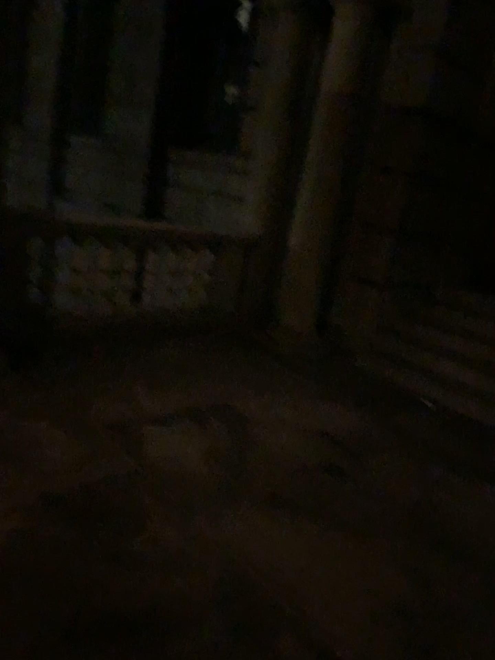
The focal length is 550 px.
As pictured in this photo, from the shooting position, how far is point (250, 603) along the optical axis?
201 centimetres

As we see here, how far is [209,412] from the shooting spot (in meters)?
3.60

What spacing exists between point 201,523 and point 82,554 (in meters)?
0.54

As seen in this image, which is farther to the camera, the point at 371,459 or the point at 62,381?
the point at 62,381

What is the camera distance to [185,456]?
299cm

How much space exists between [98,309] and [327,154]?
2.38 m

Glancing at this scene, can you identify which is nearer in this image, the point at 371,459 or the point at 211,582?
the point at 211,582

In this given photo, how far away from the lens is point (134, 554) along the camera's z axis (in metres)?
2.16

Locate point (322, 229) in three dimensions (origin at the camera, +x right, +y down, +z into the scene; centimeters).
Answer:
(68, -84, 489)

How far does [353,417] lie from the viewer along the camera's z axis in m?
3.92

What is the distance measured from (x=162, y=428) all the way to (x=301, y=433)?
905 mm

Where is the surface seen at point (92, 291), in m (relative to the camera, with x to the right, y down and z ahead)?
(-1.25, -0.26, 4.45)

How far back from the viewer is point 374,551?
2.44 meters

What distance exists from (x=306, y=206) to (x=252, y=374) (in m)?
1.59

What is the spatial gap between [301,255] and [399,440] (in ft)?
6.57

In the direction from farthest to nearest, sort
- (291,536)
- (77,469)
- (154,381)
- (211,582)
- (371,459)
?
(154,381), (371,459), (77,469), (291,536), (211,582)

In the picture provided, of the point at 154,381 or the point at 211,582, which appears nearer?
the point at 211,582

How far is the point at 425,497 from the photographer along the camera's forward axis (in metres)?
3.00

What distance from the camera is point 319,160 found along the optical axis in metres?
4.80

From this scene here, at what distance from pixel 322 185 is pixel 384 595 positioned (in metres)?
3.50

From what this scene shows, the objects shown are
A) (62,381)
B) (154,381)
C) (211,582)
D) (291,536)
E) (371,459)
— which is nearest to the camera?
(211,582)

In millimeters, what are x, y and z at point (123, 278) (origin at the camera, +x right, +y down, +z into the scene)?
(-1041, -376, 4629)

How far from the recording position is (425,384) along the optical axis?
4.63 m
